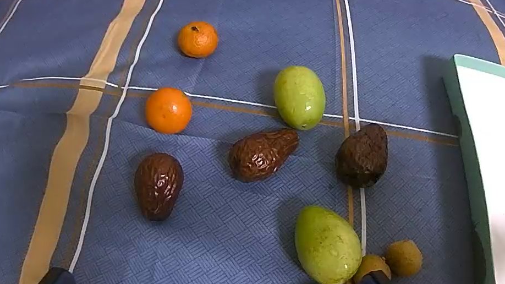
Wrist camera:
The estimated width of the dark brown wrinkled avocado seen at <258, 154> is 30 millimeters.
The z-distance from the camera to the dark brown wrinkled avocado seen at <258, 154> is 218 millimeters.
